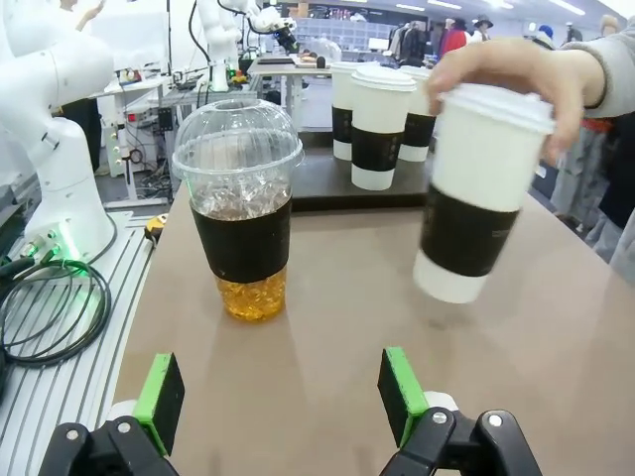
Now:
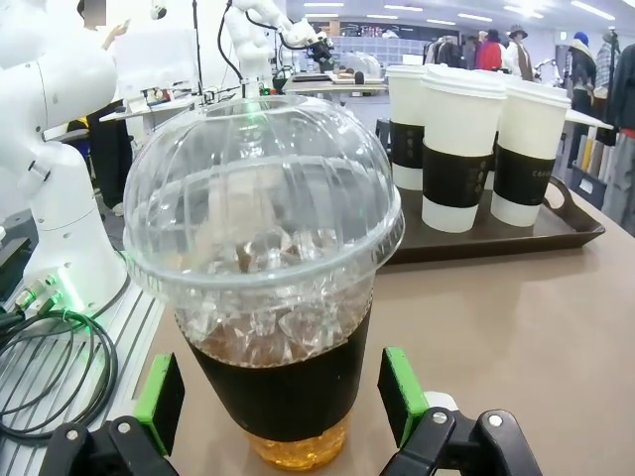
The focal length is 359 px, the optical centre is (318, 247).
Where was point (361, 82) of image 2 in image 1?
[322, 66]
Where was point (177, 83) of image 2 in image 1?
[148, 64]
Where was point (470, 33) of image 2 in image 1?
[439, 19]
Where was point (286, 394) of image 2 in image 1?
[245, 241]
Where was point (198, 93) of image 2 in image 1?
[167, 74]
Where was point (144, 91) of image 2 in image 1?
[117, 72]
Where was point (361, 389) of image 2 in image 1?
[295, 281]
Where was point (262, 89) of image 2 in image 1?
[228, 71]
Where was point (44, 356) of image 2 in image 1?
[45, 298]
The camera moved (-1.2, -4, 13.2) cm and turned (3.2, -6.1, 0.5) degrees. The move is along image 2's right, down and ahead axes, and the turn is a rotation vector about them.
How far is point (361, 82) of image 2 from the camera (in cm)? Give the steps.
Match in image 1: (322, 66)
Lens distortion: too large to triangulate
Depth by eye ≈ 188.7 cm
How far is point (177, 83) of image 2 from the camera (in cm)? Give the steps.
Match in image 1: (148, 64)
Lens distortion: too large to triangulate
Depth by eye ≈ 195.2 cm
